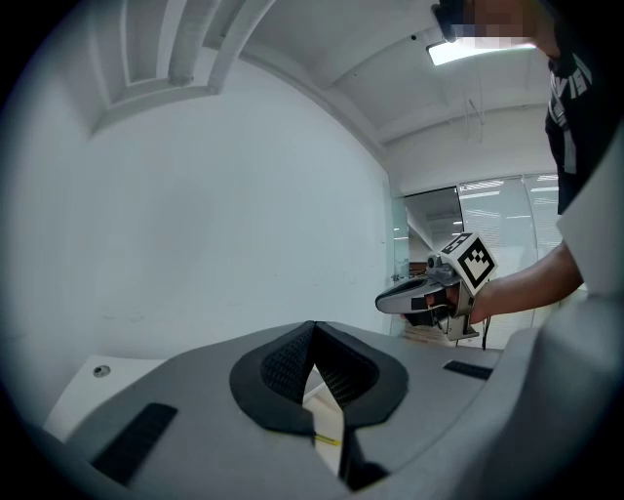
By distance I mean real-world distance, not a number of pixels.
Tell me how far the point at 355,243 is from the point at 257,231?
2.686 feet

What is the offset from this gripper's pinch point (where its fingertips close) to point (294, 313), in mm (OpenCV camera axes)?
(-107, 308, 672)

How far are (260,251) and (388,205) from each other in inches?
71.58

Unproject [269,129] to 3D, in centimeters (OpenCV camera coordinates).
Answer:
(-25.5, -71.1, 70.9)

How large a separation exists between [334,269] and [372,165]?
1.45 m

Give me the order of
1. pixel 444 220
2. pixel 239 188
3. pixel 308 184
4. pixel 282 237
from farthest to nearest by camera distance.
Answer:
pixel 444 220
pixel 308 184
pixel 282 237
pixel 239 188

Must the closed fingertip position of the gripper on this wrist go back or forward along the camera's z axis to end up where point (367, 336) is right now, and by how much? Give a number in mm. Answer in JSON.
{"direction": "back", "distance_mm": 29}

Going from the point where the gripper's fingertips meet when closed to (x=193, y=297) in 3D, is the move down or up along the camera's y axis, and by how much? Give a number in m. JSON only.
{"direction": "down", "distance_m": 0.135}

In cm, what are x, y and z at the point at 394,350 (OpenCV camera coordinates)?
(4.3, 5.3, 6.3)

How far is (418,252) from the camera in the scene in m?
5.39

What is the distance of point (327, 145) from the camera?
1.05m

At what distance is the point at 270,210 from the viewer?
0.72 metres

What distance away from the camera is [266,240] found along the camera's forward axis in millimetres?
698

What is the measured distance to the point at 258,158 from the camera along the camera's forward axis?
26.46 inches

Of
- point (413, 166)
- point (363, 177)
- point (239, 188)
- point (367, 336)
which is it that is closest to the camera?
point (367, 336)

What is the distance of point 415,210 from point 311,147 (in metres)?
4.24

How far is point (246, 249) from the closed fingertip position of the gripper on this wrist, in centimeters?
60.7

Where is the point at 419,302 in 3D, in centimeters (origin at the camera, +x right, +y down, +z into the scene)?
(15.7, 7.7, 18.2)

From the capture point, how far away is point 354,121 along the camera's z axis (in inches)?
66.75

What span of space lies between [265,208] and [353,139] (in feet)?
4.50

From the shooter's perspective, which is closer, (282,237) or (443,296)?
(443,296)

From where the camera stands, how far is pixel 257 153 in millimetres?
668

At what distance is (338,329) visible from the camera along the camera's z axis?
0.09 meters

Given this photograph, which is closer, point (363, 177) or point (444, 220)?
point (363, 177)

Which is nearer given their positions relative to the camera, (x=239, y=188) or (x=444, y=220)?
(x=239, y=188)

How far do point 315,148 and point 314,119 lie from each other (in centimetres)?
32.3

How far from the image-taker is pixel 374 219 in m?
1.49
